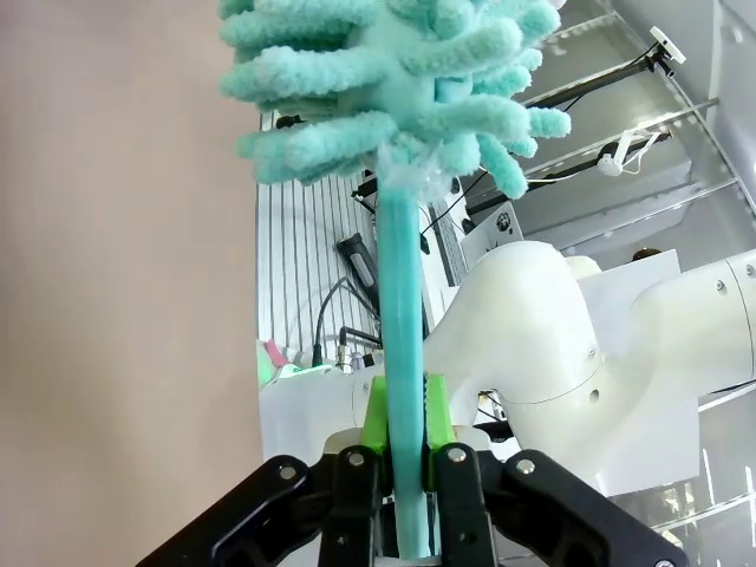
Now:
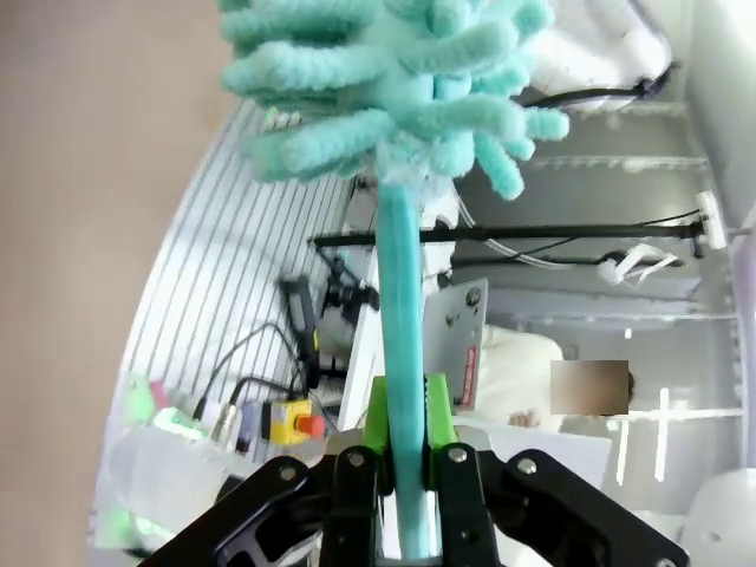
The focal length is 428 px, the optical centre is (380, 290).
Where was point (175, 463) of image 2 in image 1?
[318, 392]
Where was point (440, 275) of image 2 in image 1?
[464, 222]
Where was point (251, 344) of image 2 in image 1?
[334, 303]
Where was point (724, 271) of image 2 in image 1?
[709, 143]
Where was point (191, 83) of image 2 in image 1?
[231, 63]
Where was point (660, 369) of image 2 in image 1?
[689, 254]
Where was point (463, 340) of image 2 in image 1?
hidden
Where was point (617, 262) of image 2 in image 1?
[612, 154]
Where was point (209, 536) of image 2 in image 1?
on the gripper
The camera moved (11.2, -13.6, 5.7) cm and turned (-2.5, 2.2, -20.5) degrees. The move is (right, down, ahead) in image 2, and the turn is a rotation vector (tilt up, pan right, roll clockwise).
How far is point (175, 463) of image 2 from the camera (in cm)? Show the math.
In image 1: (318, 392)
Lens distortion: too large to triangulate
Depth by eye ≈ 42.0 cm
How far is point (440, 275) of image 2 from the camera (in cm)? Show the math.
In image 1: (464, 222)
Lens distortion: small
With the camera's turn undone = (464, 222) rotated by (2.5, -2.2, 20.5) degrees = (470, 235)
Disparity in y = 235 - 275 = -40 px
Pixels from centre = 235 - 290 = -55 px
Depth = (focal length · move down - pixels from centre · move ahead) / disparity = (428 · (-13.6) - (-55) · 5.7) / (-40) = (-5820.8 - (-313.5)) / (-40) = -5507.3 / (-40) = 137.7 cm
